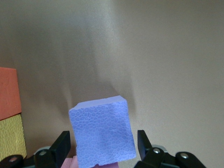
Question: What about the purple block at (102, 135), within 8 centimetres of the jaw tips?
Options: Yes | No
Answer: Yes

